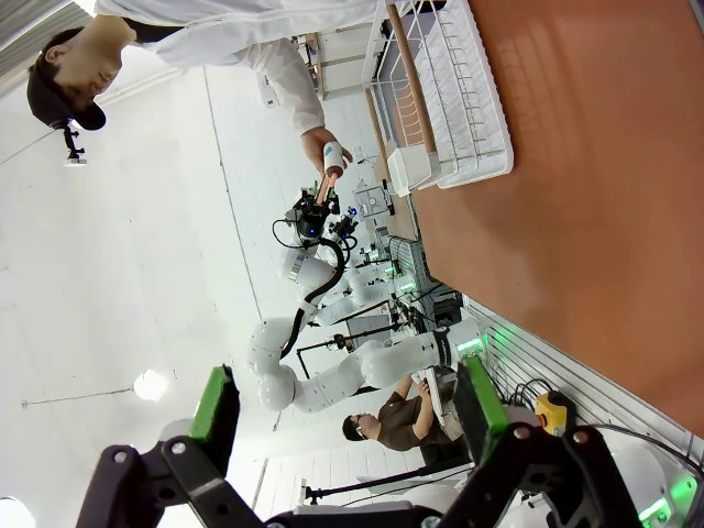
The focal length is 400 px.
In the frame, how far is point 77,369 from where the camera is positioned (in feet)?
10.940

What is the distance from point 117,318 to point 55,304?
0.721 m

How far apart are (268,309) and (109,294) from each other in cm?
165.0

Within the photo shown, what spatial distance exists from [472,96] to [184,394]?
154.45 inches

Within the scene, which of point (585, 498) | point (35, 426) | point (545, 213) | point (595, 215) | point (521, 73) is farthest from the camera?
point (35, 426)

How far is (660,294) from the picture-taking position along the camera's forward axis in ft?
0.973

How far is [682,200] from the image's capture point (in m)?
0.245

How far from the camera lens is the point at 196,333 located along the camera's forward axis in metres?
3.650

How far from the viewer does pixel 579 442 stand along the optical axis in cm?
8.4

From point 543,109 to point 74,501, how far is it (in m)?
4.691

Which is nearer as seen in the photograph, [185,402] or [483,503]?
[483,503]

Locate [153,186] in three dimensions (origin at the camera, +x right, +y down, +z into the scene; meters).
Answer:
(-1.908, -0.817, 3.417)

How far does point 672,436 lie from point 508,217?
0.440 m

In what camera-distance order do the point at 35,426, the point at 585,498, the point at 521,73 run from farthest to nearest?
the point at 35,426 > the point at 521,73 > the point at 585,498

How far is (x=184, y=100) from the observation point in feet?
11.052

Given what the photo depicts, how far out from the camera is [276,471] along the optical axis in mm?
3144

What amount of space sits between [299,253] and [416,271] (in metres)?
1.309

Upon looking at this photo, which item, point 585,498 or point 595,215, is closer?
point 585,498

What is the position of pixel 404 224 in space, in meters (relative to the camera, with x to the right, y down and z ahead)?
(0.296, -0.268, 2.250)

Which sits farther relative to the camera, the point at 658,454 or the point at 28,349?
the point at 28,349

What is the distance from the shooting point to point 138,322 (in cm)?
352.5

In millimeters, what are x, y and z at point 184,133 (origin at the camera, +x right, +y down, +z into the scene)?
(-1611, -1321, 3408)

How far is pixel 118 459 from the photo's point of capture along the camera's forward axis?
84 millimetres
